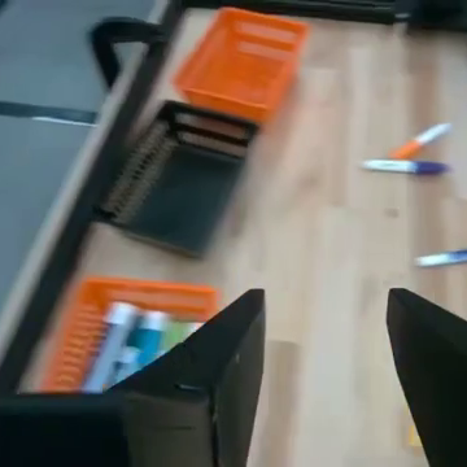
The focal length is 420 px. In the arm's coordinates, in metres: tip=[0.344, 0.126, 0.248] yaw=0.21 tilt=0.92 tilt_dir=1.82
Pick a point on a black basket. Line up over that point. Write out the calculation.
Black basket: pixel (173, 190)
Going straight down, the gripper lands at: (324, 440)
Error right in the image ≈ -0.150 m
Error up in the image ≈ 0.240 m
Image right, in the arm's axes = (cos(yaw), sin(yaw)) = (cos(0.21), sin(0.21)) = (0.978, 0.208)
Image up, in the arm's axes = (-sin(yaw), cos(yaw)) = (-0.208, 0.978)
Move = error right × image right + error up × image up = -0.150 × (0.978, 0.208) + 0.240 × (-0.208, 0.978) = (-0.197, 0.204) m
Goal = tip + move = (0.344, 0.126) + (-0.197, 0.204) = (0.147, 0.330) m
Length of the move = √((-0.197)² + 0.204²) = 0.284 m
Lined up to begin with (within 0.02 m)? 0.284 ≥ 0.02, so no
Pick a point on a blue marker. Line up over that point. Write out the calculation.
Blue marker: pixel (466, 254)
Going straight down, the gripper lands at: (324, 440)
Error right in the image ≈ 0.144 m
Error up in the image ≈ 0.162 m
Image right, in the arm's axes = (cos(yaw), sin(yaw)) = (cos(0.21), sin(0.21)) = (0.978, 0.208)
Image up, in the arm's axes = (-sin(yaw), cos(yaw)) = (-0.208, 0.978)
Move = error right × image right + error up × image up = 0.144 × (0.978, 0.208) + 0.162 × (-0.208, 0.978) = (0.107, 0.188) m
Goal = tip + move = (0.344, 0.126) + (0.107, 0.188) = (0.451, 0.314) m
Length of the move = √(0.107² + 0.188²) = 0.216 m
Lined up to begin with (within 0.02 m)? 0.216 ≥ 0.02, so no
